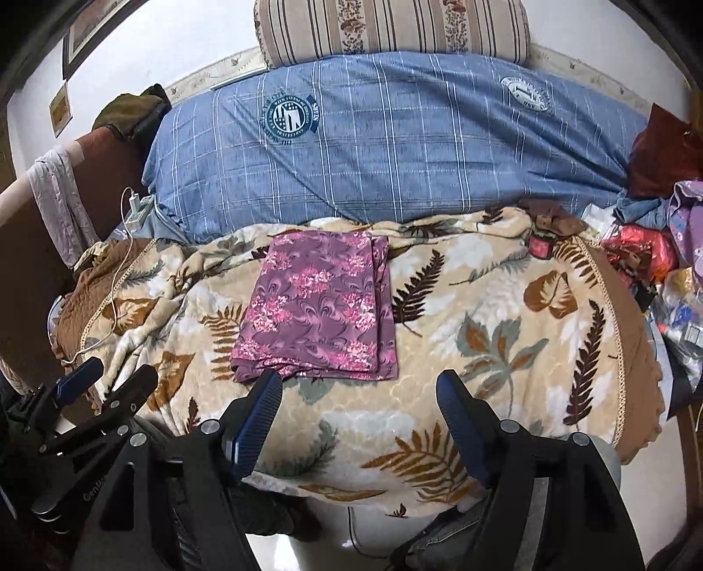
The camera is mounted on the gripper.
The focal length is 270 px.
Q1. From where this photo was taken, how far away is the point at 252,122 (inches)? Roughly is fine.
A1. 21 inches.

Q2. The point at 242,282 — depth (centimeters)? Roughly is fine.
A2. 51 centimeters.

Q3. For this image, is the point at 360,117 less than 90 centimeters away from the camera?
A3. Yes.

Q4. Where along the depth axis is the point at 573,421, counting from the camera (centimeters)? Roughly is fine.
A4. 25 centimeters.

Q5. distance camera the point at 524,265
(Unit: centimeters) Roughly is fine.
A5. 45 centimeters.

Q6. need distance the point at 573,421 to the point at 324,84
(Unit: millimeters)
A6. 802 millimeters.

